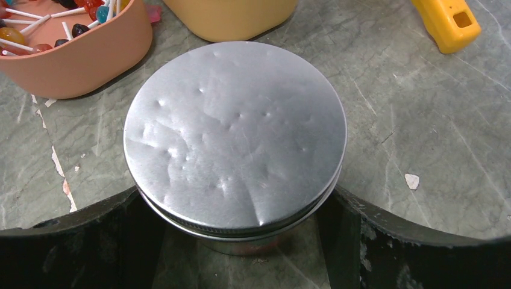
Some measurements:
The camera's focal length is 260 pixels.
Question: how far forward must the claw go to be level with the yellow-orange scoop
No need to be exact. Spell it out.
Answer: one hundred ten millimetres

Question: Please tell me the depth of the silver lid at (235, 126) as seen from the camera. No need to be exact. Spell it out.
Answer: ninety-one millimetres

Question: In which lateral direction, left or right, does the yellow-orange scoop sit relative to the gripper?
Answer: right

